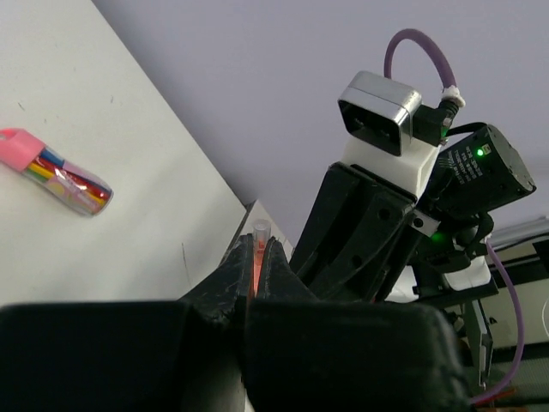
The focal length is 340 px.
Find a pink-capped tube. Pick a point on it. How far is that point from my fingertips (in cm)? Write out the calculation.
Where the fingertips would meet: at (260, 246), depth ≈ 14.9 cm
Pink-capped tube: at (55, 172), depth ≈ 38.8 cm
Forward = object depth - fingertip depth = 38.8 - 14.9 = 23.9 cm
Right of the fingertips ≈ -24.9 cm
Down from the fingertips ≈ -6.0 cm
Straight-line distance = √(forward² + right² + down²) = √(23.9² + (-24.9)² + (-6.0)²) = 35.0 cm
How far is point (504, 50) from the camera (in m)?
0.530
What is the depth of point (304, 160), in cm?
73.0
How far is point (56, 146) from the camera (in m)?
0.440
